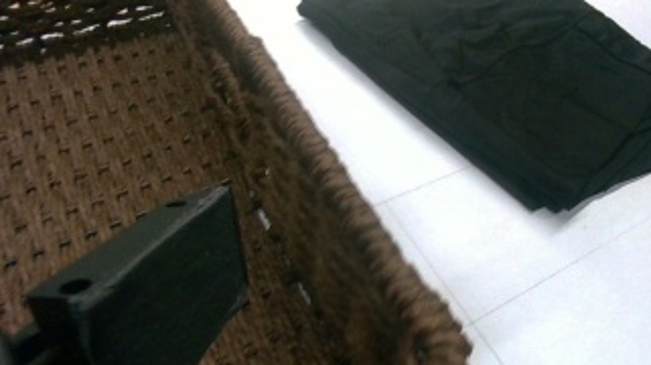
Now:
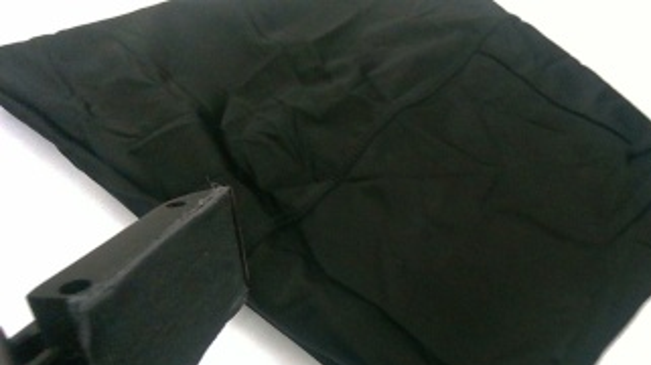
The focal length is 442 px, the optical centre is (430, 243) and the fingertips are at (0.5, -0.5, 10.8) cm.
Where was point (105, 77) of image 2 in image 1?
[364, 9]
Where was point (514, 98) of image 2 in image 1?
[591, 53]
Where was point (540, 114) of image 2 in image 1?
[606, 63]
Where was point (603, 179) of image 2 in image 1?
[640, 100]
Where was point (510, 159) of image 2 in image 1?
[582, 81]
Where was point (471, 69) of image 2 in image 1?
[568, 36]
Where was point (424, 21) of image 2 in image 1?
[542, 8]
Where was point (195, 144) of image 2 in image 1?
[410, 42]
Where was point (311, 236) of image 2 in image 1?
[465, 92]
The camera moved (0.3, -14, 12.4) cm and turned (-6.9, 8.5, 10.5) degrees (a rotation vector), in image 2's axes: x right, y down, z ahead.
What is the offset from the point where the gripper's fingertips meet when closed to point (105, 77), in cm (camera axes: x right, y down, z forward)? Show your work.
In image 1: (364, 9)
Lens distortion: small
Corrected for the turn = (364, 9) rotated by (6.9, -8.5, -10.5) degrees = (235, -51)
Disparity in x = 235 - 105 = 130 px
Pixels from centre = 235 - 430 = -195 px
Depth = (focal length * move right - pixels from centre * move ahead) / disparity = (442 * 0.3 - (-195) * 12.4) / 130 = (132.6 - (-2418)) / 130 = 2550.6 / 130 = 19.6 cm
Right of the camera: about -14.6 cm
Down from the camera: about -7.5 cm
From the fingertips = (right, down, depth) - fingertips = (-14.6, -7.5, 19.6) - (0.5, -0.5, 10.8) = (-15.1, -7.0, 8.8) cm
Between the fingers? no
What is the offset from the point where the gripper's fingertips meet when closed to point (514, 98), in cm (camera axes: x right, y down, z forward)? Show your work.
In image 1: (591, 53)
Lens distortion: small
Corrected for the turn = (591, 53) rotated by (6.9, -8.5, -10.5) degrees = (486, -27)
Disparity in y = -27 - 98 = -125 px
Pixels from centre = -27 - 243 = -270 px
Depth = (focal length * move down - pixels from centre * move ahead) / disparity = (442 * (-14) - (-270) * 12.4) / (-125) = (-6188 - (-3348)) / (-125) = -2840 / (-125) = 22.7 cm
Right of the camera = (x - centre x) * depth / focal length = (514 - 430) * 22.7 / 442 = 4.3 cm
Down from the camera = (y - centre y) * depth / focal length = (98 - 243) * 22.7 / 442 = -7.4 cm
From the fingertips = (right, down, depth) - fingertips = (4.3, -7.4, 22.7) - (0.5, -0.5, 10.8) = (3.8, -6.9, 11.9) cm
Between the fingers? no
